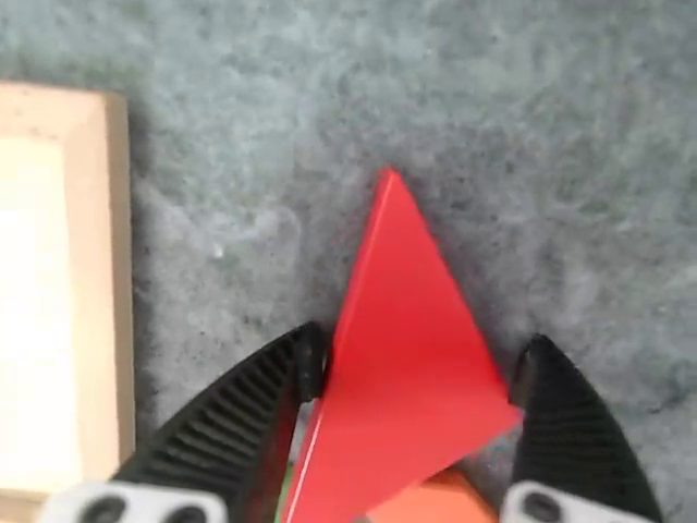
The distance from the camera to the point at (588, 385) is 3.9 inches.
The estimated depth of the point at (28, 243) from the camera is 4.4 inches.
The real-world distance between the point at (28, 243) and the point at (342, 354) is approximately 3.0 inches.
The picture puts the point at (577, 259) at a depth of 4.2 inches.
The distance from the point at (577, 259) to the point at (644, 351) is 1.1 inches.
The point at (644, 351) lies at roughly 4.5 inches from the camera.
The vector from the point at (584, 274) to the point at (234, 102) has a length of 3.3 inches.
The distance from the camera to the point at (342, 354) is 4.3 inches.
